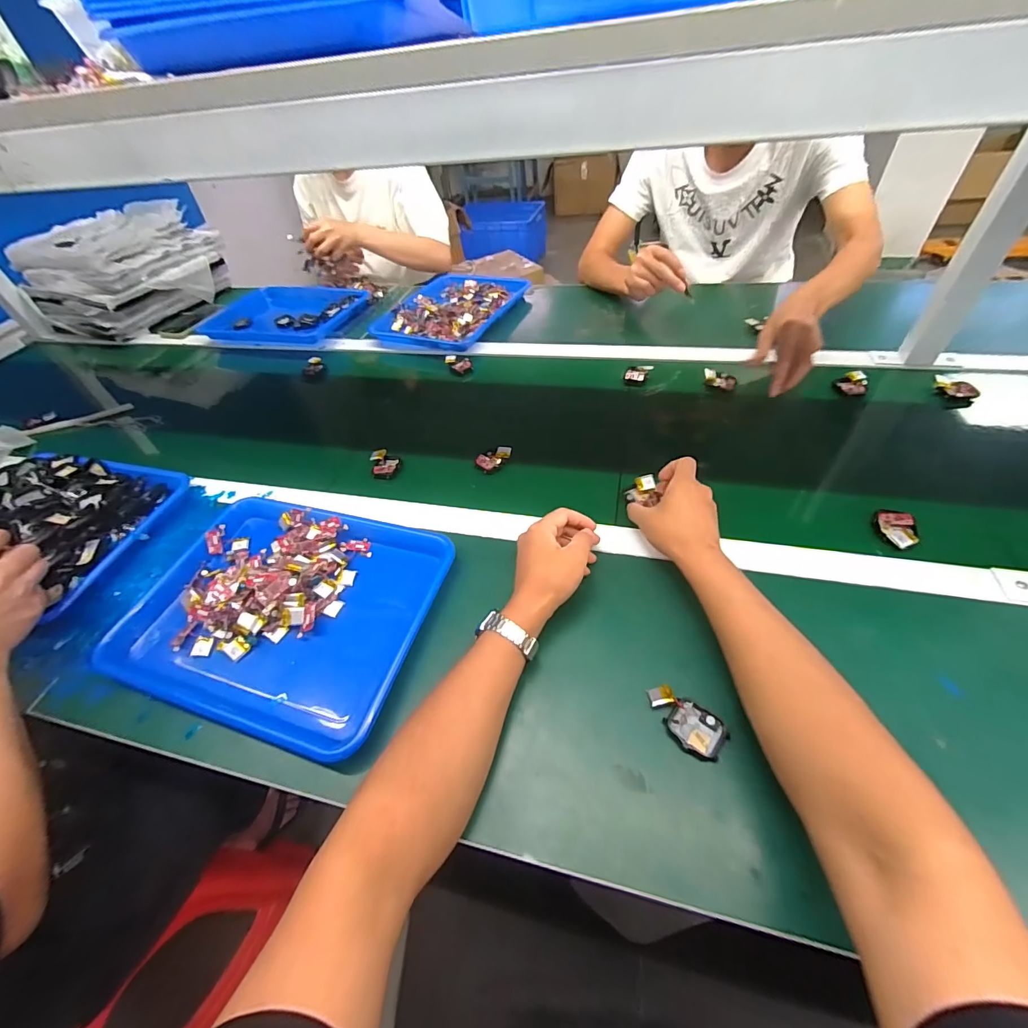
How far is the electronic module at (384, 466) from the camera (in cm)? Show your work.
Edges: (371, 464), (402, 464)
Physical size ≈ 4.6 cm
Size in pixels = 402 - 371 = 31 px
Focal length ≈ 440 px
Distance = focal length × physical size / size in pixels = 440 × 4.6 / 31 = 65.3 cm
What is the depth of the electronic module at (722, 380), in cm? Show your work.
Edges: (704, 376), (736, 386)
Physical size ≈ 5.4 cm
Size in pixels = √((736 - 704)² + (386 - 376)²) = 34 px
Distance = focal length × physical size / size in pixels = 440 × 5.4 / 34 = 69.9 cm
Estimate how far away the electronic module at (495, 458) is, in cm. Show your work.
Edges: (475, 466), (512, 452)
Physical size ≈ 5.7 cm
Size in pixels = √((512 - 475)² + (466 - 452)²) = 40 px
Distance = focal length × physical size / size in pixels = 440 × 5.7 / 40 = 62.7 cm
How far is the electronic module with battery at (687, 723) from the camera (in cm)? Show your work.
Edges: (647, 692), (726, 741)
Physical size ≈ 8.2 cm
Size in pixels = √((726 - 647)² + (741 - 692)²) = 93 px
Distance = focal length × physical size / size in pixels = 440 × 8.2 / 93 = 38.8 cm
